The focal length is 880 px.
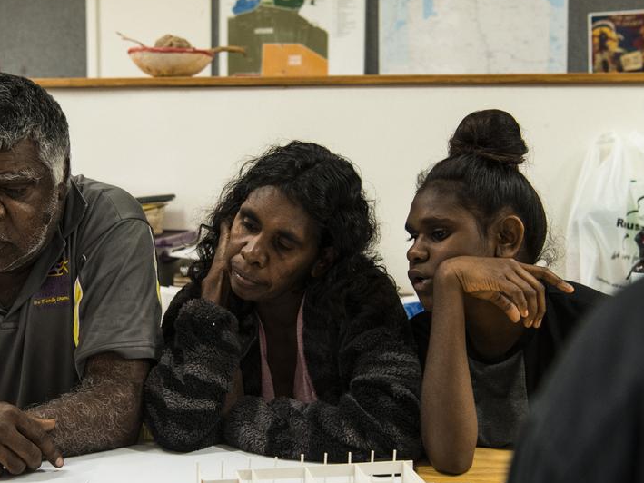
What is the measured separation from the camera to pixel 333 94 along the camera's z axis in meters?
2.50

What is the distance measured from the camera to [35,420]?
1.46m

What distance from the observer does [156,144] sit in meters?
2.59

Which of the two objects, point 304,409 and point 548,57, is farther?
point 548,57

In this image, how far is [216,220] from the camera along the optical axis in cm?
203

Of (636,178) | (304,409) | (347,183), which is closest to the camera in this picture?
(304,409)

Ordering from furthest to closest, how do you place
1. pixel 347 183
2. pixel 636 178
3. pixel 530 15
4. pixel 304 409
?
pixel 530 15 → pixel 636 178 → pixel 347 183 → pixel 304 409

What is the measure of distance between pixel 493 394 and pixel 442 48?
9.68ft

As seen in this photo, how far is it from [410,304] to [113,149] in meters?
0.99

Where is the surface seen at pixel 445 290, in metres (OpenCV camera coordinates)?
(0.23, 0.09, 1.69)

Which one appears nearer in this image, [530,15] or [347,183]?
[347,183]

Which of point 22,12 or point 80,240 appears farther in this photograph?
point 22,12

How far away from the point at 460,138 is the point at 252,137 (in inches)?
28.7

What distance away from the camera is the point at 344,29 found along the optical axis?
4482mm

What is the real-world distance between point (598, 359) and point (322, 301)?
1.38 m

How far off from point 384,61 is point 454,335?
3.02 meters

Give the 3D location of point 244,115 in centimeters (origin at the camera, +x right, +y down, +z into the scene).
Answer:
(-22, -36, 252)

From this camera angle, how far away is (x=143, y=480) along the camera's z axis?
1.43 metres

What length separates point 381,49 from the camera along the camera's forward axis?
4464 mm

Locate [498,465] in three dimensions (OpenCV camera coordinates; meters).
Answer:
(0.31, 0.40, 1.62)

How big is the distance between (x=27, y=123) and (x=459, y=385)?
97cm

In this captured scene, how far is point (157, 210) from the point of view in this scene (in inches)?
100

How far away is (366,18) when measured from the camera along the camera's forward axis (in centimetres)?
446
